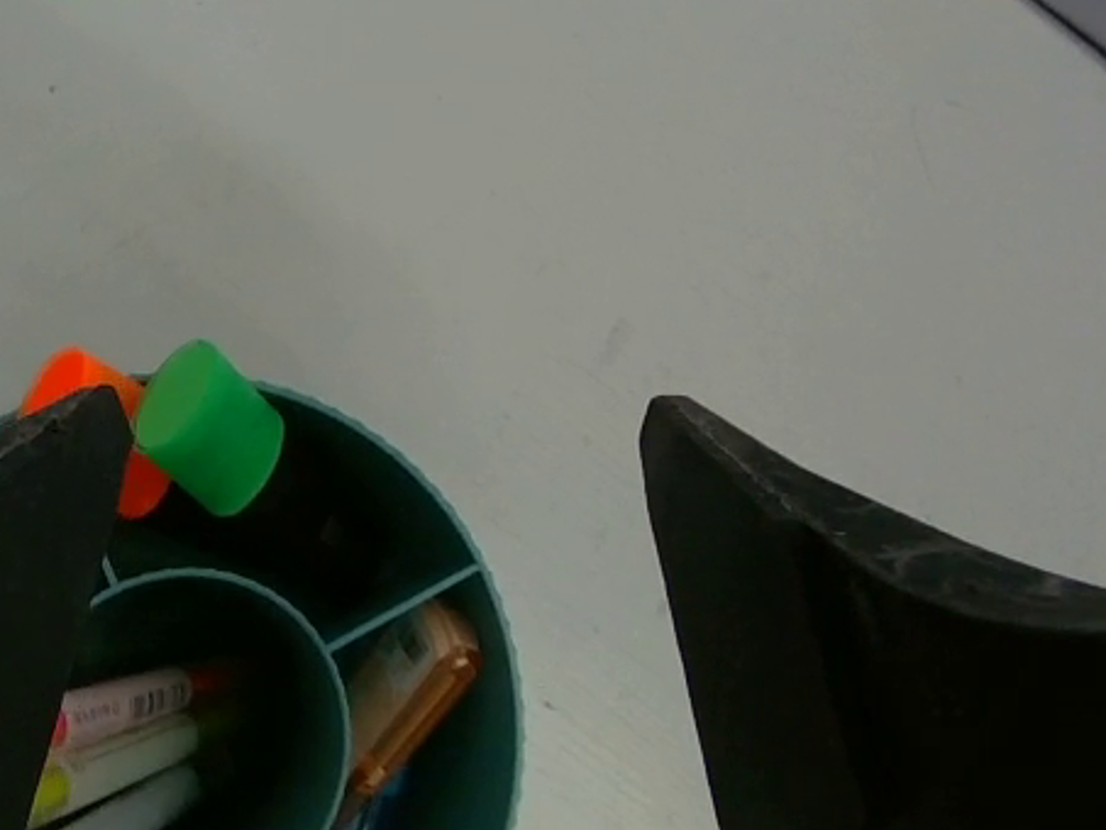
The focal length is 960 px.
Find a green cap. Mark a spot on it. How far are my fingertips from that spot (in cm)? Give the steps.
Where the fingertips would meet: pixel (379, 415), depth ≈ 14.9 cm
Green cap: pixel (206, 425), depth ≈ 19.1 cm
Forward = object depth - fingertip depth = 19.1 - 14.9 = 4.2 cm
Right of the fingertips ≈ -3.6 cm
Down from the fingertips ≈ 0.7 cm
Distance = sqrt(forward^2 + right^2 + down^2) = sqrt(4.2^2 + (-3.6)^2 + 0.7^2) = 5.6 cm
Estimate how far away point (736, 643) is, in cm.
10.7
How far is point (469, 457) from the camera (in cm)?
32.4
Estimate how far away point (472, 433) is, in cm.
32.7
